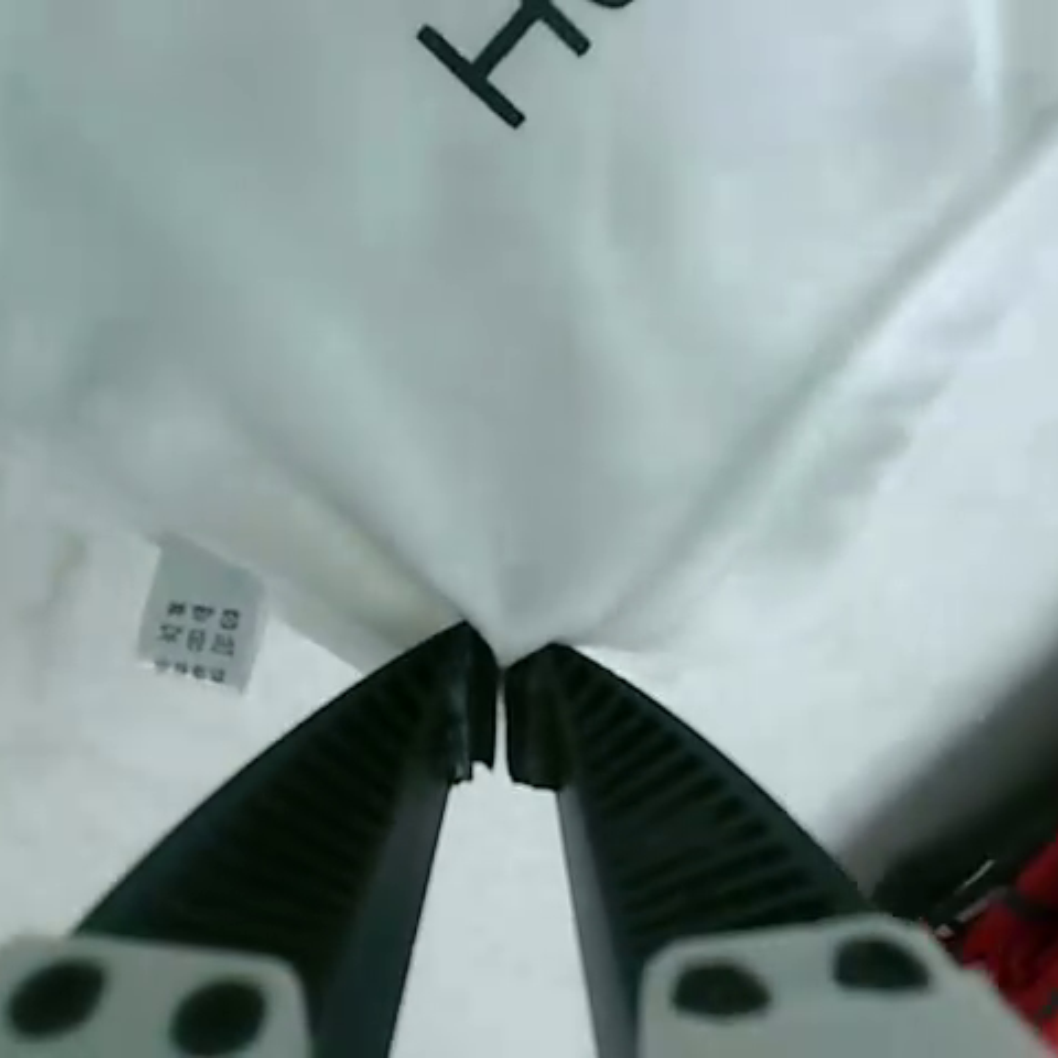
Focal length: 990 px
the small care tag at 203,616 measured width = 2cm
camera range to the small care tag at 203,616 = 18cm
